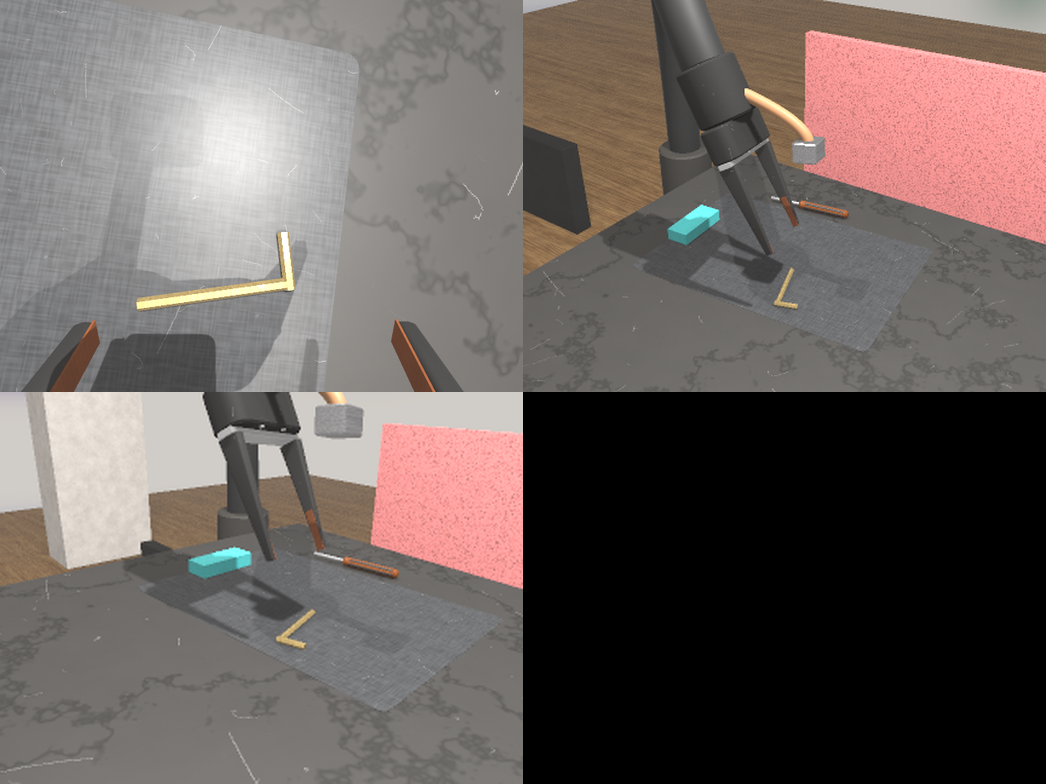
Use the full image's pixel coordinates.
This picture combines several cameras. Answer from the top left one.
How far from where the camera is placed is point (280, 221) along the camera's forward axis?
182mm

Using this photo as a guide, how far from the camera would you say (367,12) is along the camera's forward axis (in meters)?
0.20

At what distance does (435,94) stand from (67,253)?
0.21 m

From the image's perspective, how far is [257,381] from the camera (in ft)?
0.56

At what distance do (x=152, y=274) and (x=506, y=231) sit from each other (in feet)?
0.63

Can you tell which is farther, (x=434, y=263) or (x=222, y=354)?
(x=434, y=263)

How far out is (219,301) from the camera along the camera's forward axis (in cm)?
17.3

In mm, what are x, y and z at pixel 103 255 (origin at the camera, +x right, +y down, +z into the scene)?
(-74, 28, 168)

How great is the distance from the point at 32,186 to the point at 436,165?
20.7cm

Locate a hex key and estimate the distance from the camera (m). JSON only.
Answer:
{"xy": [230, 289], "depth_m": 0.169}

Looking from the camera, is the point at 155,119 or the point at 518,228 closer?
the point at 155,119

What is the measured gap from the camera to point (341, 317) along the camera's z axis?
0.18 metres

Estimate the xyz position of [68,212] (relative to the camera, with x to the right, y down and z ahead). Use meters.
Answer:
(-0.091, 0.007, 0.167)

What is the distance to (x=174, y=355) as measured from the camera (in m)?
0.17

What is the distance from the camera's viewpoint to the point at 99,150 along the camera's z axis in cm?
17.2

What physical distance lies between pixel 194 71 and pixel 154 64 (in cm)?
2.0

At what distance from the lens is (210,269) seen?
0.571 feet
